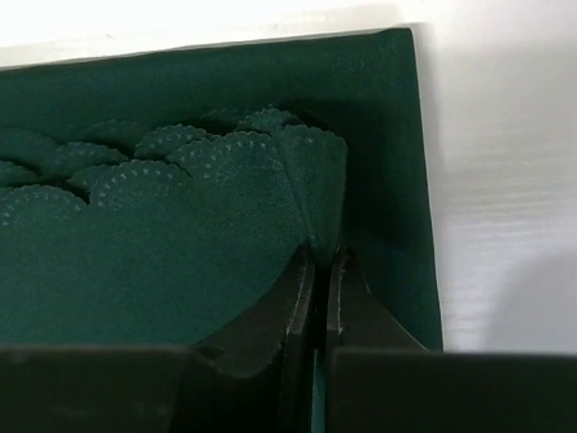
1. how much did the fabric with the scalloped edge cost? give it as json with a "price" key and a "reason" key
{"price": null, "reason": "can't tell the price from a photo"}
2. Say the depth of the cloth at [77, 262].
174 mm
3. How far does the camera sit from point [494, 284]?
165 mm
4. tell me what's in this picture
a dark gripper is at a folded dark green cloth with scalloped, dotted edges, lying on a pale surface.
5. I want to know how far the cloth at [77, 262] is from point [342, 193].
90 mm
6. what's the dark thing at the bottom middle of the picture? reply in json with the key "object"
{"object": "robot gripper"}
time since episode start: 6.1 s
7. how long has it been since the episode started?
it's been 6.1 seconds.
8. What's the z-distance of point [342, 193] from the camera?
154 mm
